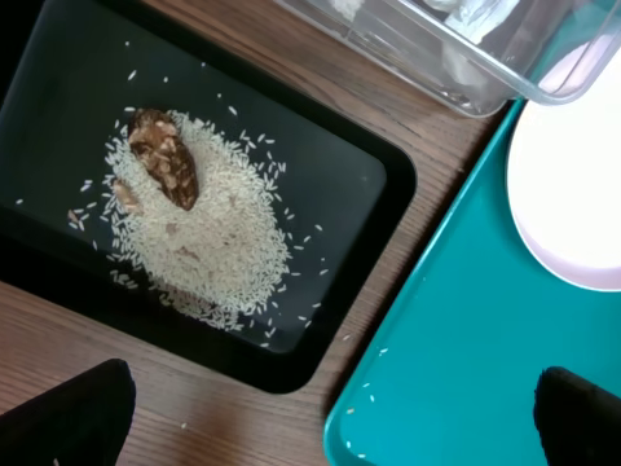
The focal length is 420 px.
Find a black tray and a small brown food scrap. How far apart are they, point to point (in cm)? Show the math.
Black tray: at (34, 89), depth ≈ 26.5 cm
Small brown food scrap: at (158, 146), depth ≈ 26.1 cm
Offset across the image ≈ 9.0 cm
Depth offset = 26.5 − 26.1 = 0.4 cm
Straight-line distance = √(offset across the image² + depth offset²) = √(9.0² + 0.4²) = 9.0 cm
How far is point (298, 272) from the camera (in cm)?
30.8
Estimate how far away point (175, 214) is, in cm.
28.4
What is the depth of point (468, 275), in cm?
32.6
